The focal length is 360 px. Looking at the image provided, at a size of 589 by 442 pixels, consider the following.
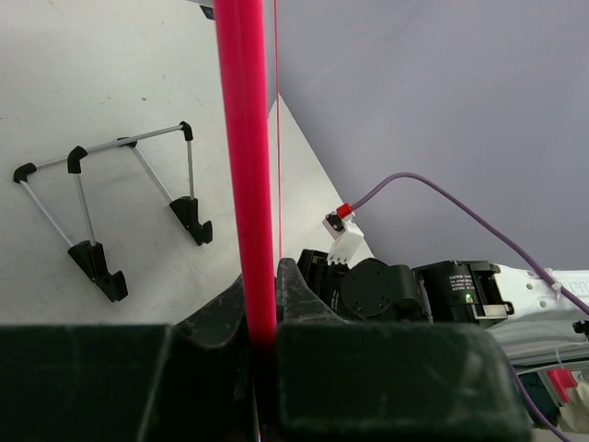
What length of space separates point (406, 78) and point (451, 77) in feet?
0.291

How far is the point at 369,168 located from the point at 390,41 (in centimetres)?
27.1

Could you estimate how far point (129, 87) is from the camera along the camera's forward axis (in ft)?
1.735

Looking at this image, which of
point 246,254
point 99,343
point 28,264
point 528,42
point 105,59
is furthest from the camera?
point 528,42

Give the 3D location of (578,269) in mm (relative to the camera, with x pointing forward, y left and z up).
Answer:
(718, -584, -90)

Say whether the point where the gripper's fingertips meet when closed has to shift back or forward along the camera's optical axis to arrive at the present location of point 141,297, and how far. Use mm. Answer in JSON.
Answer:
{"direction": "forward", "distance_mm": 263}

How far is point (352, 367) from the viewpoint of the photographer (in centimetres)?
3.2

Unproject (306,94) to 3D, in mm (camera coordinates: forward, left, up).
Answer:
(874, -44, 315)

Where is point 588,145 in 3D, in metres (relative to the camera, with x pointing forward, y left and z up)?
(0.646, -0.544, 0.142)

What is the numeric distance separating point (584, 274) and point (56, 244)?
0.587 m

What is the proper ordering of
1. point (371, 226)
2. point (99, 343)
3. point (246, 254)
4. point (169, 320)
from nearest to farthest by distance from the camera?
point (99, 343) → point (246, 254) → point (169, 320) → point (371, 226)

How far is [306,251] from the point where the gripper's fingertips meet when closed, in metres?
0.317

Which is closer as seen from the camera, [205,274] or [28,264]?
[28,264]

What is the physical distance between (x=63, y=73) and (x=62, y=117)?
71 mm

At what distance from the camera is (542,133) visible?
673mm

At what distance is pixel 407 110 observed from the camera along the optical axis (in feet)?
2.552

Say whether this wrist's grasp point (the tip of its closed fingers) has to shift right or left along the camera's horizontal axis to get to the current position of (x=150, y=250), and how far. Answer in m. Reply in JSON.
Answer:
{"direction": "left", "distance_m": 0.164}

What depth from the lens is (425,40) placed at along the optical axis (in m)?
0.720

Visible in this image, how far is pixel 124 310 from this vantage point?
0.394m

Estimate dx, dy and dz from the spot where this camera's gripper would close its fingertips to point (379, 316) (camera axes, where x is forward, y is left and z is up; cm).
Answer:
(21.4, -9.8, -7.6)

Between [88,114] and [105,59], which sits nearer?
[88,114]

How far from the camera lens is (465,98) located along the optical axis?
2.357ft

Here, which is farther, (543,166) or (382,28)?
(382,28)

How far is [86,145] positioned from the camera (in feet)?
1.451

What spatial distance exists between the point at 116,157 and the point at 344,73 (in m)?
0.559

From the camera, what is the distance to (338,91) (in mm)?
835

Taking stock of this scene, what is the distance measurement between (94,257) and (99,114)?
21.4cm
